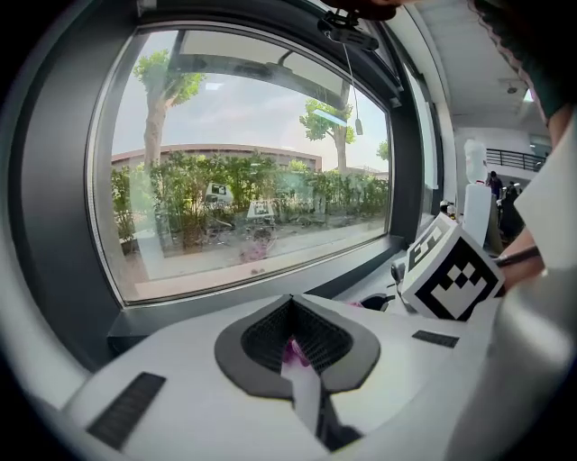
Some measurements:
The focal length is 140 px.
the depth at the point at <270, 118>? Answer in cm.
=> 22.3
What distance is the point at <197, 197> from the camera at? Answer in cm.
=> 19.9
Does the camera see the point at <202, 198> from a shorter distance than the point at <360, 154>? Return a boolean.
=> true
